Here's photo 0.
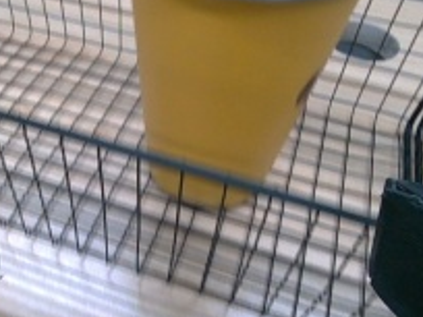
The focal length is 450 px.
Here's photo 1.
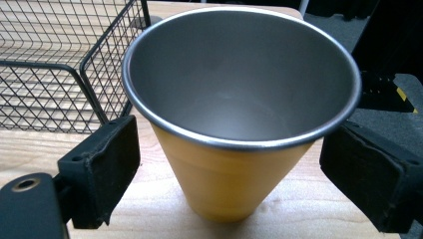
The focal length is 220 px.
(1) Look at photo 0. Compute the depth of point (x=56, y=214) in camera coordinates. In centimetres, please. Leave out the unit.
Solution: 20.1
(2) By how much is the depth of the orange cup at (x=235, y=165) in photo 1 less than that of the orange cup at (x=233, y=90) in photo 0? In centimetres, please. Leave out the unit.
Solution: 8.7
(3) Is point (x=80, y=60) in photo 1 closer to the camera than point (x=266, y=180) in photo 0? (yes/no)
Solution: no
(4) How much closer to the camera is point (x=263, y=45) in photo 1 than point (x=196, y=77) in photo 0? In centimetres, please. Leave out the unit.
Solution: 3.4
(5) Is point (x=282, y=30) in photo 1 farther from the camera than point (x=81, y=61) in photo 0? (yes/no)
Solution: no
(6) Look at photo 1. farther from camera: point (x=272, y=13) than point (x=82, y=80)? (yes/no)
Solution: no
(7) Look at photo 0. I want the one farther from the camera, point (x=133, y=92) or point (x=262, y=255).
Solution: point (x=133, y=92)
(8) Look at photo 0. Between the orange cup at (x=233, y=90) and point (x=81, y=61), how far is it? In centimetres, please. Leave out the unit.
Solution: 16.4
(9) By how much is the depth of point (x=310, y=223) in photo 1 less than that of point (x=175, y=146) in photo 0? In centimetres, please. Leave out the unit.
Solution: 3.1
